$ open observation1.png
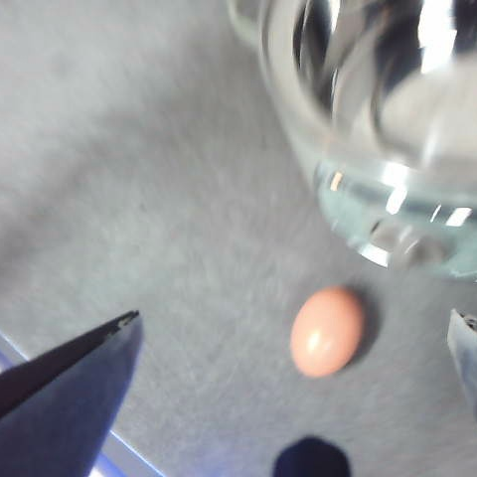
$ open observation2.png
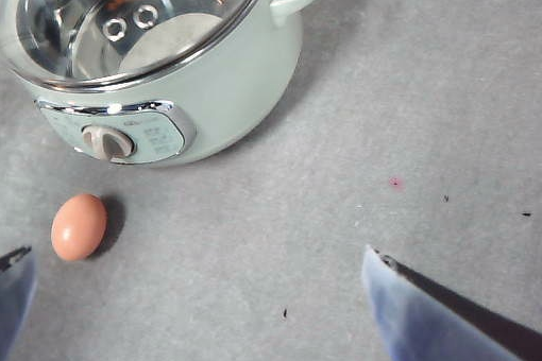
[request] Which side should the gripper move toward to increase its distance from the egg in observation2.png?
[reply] right
